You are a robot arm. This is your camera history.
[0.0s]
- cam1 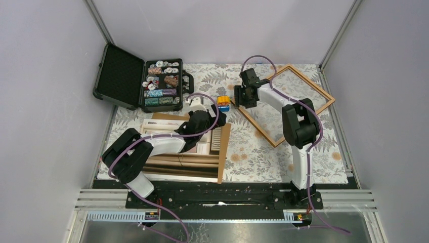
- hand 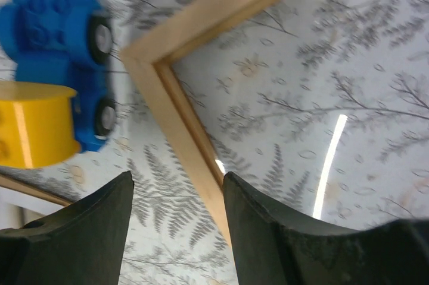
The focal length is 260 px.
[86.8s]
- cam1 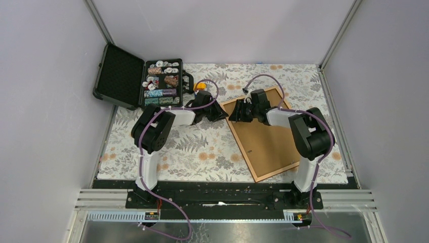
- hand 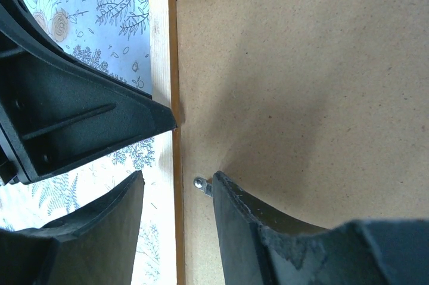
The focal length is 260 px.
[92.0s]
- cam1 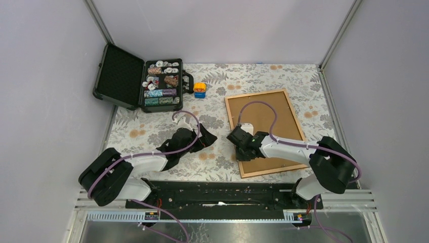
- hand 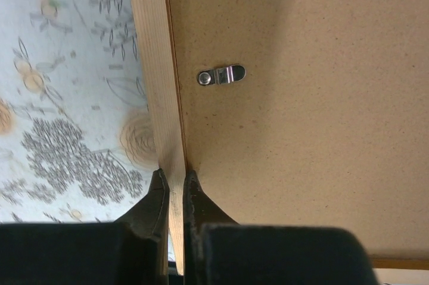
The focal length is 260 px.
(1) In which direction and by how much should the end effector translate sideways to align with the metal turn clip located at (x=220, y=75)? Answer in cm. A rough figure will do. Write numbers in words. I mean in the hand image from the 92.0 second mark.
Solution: two centimetres to the right
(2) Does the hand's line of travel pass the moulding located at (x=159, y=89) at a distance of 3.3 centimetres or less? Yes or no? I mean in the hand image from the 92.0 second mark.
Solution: no
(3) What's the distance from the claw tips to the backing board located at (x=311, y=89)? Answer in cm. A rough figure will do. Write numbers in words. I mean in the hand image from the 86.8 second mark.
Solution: eight centimetres
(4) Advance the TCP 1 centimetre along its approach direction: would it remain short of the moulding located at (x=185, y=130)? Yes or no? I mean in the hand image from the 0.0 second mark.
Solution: yes
